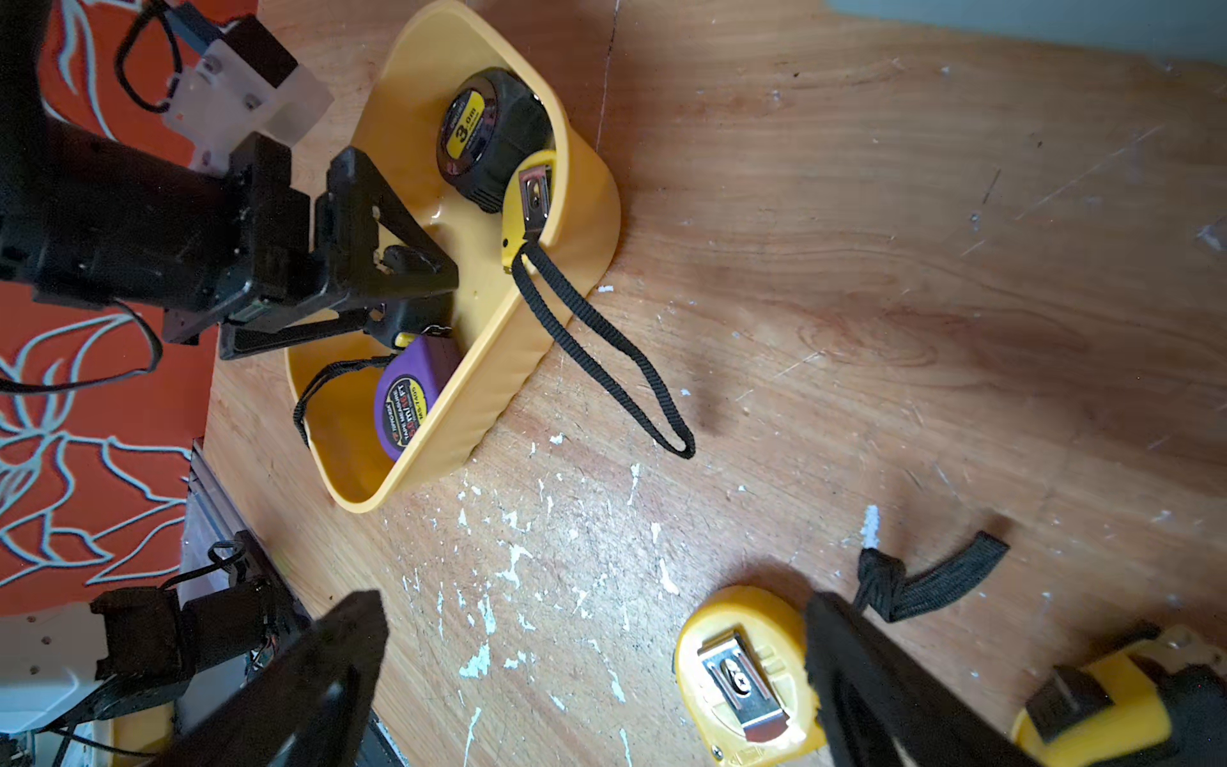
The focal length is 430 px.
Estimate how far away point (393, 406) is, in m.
0.27
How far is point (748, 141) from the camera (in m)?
0.19
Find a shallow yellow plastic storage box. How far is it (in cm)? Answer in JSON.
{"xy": [449, 43], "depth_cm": 22.7}
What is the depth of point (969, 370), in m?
0.15
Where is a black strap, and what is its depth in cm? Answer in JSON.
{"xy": [530, 248], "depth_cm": 17.2}
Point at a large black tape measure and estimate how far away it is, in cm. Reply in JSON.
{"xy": [496, 123], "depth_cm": 22.7}
